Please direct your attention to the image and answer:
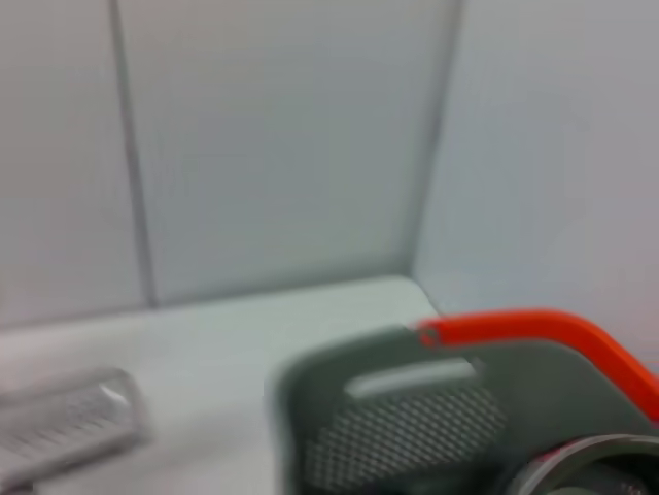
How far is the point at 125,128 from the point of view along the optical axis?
58.6cm

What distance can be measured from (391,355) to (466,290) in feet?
1.01

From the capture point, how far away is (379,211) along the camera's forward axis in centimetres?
75.1

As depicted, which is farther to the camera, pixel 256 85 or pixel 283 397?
pixel 256 85

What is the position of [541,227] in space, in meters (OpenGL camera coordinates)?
(0.194, 0.023, -0.591)

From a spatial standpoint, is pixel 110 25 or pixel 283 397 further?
pixel 110 25

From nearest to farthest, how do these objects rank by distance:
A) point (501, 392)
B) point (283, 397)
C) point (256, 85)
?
point (283, 397) → point (501, 392) → point (256, 85)

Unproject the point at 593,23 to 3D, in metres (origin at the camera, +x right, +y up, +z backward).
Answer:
(0.209, 0.185, -0.511)

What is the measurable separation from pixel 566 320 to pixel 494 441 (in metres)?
0.12

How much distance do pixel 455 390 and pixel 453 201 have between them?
29.1 cm

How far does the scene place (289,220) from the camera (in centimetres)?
71.4

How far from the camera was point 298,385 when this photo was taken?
41.3 cm

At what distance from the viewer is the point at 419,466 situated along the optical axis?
20.57 inches

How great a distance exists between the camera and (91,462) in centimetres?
57.1

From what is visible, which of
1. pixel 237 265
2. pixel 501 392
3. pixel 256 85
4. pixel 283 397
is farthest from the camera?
pixel 237 265

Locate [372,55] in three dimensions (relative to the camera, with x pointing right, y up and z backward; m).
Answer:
(0.037, 0.198, -0.632)

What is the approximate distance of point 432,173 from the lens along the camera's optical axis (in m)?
0.75

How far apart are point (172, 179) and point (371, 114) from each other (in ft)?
0.72

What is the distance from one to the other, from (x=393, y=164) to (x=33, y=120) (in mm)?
371

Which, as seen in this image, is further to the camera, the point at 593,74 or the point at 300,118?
the point at 300,118

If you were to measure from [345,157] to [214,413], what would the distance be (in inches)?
11.93

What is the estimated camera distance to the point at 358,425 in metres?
0.47

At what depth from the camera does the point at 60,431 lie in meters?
0.60
